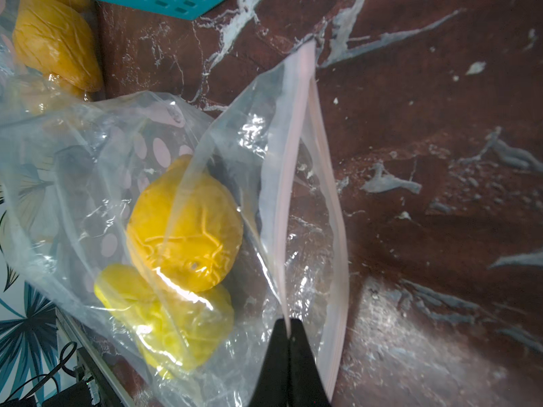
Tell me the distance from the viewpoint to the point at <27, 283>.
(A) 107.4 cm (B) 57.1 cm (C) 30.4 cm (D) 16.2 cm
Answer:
B
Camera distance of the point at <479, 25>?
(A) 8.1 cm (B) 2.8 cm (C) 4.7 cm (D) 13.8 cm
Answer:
A
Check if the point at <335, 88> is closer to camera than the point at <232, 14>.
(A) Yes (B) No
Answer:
A
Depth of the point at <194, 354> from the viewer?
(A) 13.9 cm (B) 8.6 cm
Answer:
A
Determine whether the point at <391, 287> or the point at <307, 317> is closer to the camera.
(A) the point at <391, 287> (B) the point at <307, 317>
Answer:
A
